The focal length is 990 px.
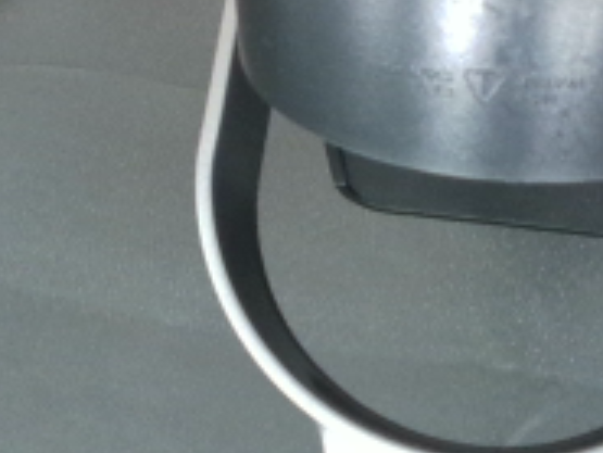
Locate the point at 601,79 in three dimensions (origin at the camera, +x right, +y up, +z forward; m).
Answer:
(0.044, 0.022, 0.146)

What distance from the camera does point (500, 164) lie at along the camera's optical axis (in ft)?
0.51

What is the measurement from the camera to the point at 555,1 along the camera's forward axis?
0.14 metres

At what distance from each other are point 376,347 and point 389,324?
0.040 feet

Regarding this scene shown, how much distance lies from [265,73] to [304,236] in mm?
302

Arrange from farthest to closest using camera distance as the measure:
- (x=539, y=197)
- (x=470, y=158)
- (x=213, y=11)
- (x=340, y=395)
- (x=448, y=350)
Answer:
(x=213, y=11) → (x=448, y=350) → (x=539, y=197) → (x=340, y=395) → (x=470, y=158)

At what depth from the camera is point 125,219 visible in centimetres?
48.9

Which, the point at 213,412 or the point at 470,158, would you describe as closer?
the point at 470,158

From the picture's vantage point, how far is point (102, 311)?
1.534ft

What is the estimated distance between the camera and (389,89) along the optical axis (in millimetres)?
156

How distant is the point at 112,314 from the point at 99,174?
78 mm

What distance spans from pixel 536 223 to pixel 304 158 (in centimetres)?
17.7

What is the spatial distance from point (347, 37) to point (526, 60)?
2.8 centimetres

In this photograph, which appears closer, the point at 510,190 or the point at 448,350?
the point at 510,190

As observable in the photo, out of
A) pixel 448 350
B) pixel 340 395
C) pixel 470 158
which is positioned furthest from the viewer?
pixel 448 350

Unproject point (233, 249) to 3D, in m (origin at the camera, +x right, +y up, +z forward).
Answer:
(-0.014, -0.005, 0.210)

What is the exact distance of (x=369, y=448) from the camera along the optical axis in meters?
0.19

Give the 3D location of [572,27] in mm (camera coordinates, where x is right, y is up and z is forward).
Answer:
(39, 28, 142)

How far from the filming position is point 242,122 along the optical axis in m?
0.21

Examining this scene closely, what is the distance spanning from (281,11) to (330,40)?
0.46 inches

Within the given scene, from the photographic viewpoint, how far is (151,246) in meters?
0.48

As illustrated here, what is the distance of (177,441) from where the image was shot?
435mm

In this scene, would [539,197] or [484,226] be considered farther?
[484,226]
